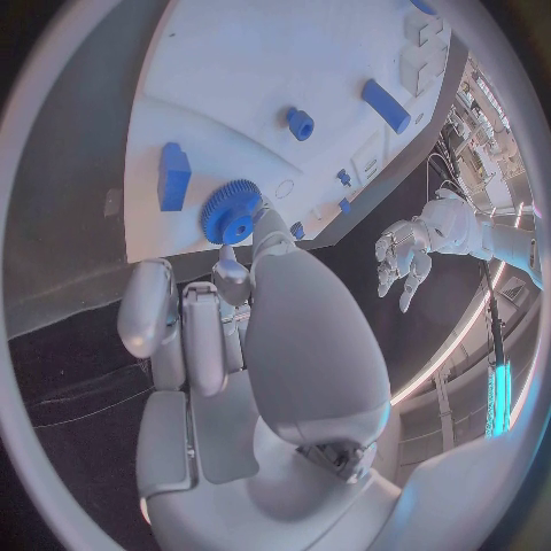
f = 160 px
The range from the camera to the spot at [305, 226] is 30 cm.
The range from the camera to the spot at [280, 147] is 10 cm.
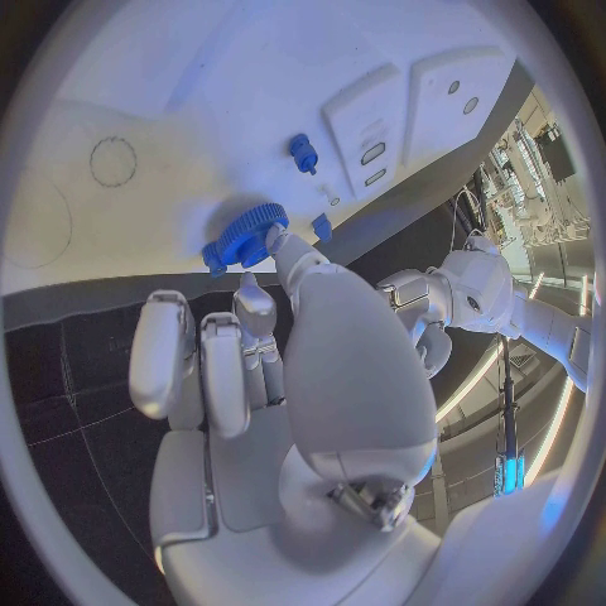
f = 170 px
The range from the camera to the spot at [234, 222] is 12 cm.
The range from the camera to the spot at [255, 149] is 8 cm.
